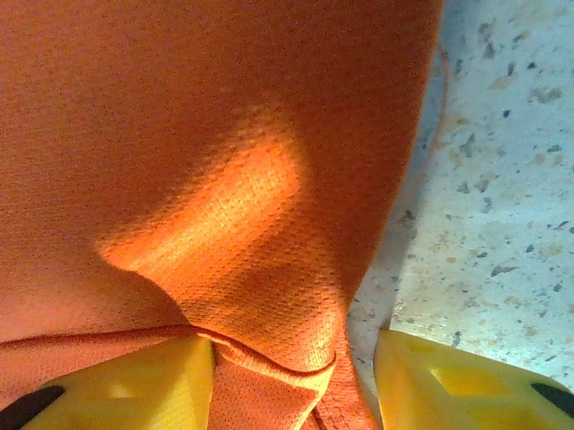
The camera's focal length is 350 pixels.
Under 2 cm from my fingertips to the shirt seen at (224,134)? True or false? False
